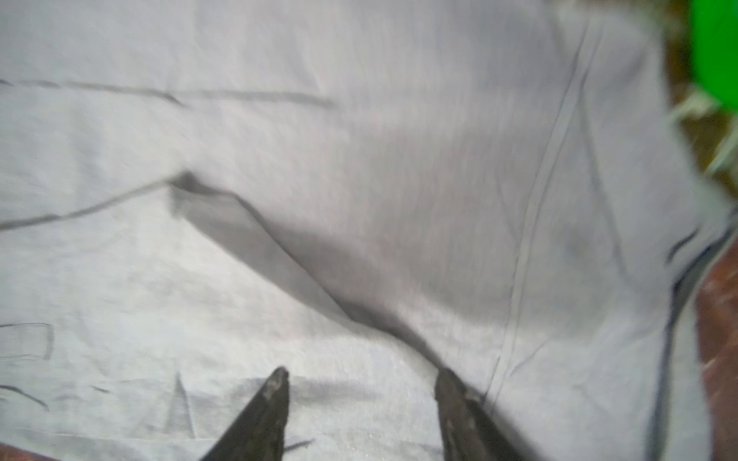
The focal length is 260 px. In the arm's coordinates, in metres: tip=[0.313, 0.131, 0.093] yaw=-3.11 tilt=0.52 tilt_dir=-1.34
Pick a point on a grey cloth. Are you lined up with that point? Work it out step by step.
Grey cloth: pixel (429, 204)
Where the gripper would land: (369, 319)
Error right in the image ≈ 0.038 m
Error up in the image ≈ 0.070 m
Image right, in the arm's axes = (cos(yaw), sin(yaw)) = (cos(-3.11), sin(-3.11)) = (-1.000, -0.032)
Image up, in the arm's axes = (-sin(yaw), cos(yaw)) = (0.032, -1.000)
Move = error right · image right + error up · image up = 0.038 · (-1.000, -0.032) + 0.070 · (0.032, -1.000) = (-0.036, -0.071) m
Target = tip + move = (0.313, 0.131) + (-0.036, -0.071) = (0.277, 0.060) m
Distance to move = √((-0.036)² + (-0.071)²) = 0.080 m
Lined up (within 0.02 m)? 0.080 ≥ 0.02, so no
